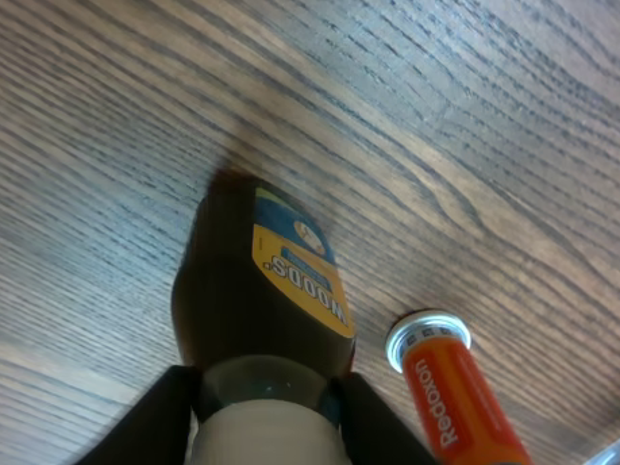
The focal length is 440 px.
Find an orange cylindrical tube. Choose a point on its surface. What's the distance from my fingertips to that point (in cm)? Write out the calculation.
Where the fingertips would meet: at (259, 389), depth: about 9.5 cm
Orange cylindrical tube: at (476, 446), depth: about 13.6 cm
Forward = object depth - fingertip depth = 13.6 - 9.5 = 4.1 cm
Right of the fingertips: about 6.7 cm
Down from the fingertips: about 3.2 cm
Total distance = sqrt(forward^2 + right^2 + down^2) = sqrt(4.1^2 + 6.7^2 + 3.2^2) = 8.5 cm
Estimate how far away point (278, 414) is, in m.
0.074
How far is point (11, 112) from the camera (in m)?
0.143
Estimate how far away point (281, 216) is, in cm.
13.9
